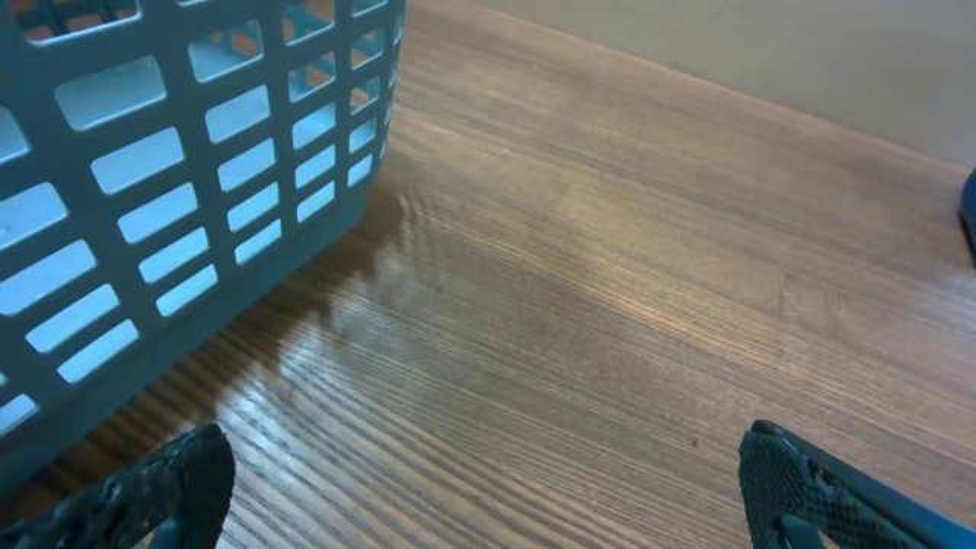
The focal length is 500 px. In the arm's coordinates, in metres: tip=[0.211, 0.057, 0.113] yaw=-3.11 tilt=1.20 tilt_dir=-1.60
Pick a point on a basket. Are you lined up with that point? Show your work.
Basket: at (194, 112)
Where the gripper would land if it went straight down: below the image
Gap right in the image ≈ -0.092 m
Gap up in the image ≈ 0.101 m
Image right, in the arm's axes = (cos(yaw), sin(yaw)) = (cos(-3.11), sin(-3.11)) = (-1.000, -0.032)
Image up, in the arm's axes = (-sin(yaw), cos(yaw)) = (0.032, -1.000)
Move = gap right · image right + gap up · image up = -0.092 · (-1.000, -0.032) + 0.101 · (0.032, -1.000) = (0.095, -0.098) m
New position = tip + move = (0.211, 0.057) + (0.095, -0.098) = (0.306, -0.041) m
Distance to move = √(0.095² + (-0.098)²) = 0.136 m
Lined up (within 0.02 m)? 0.136 ≥ 0.02, so no
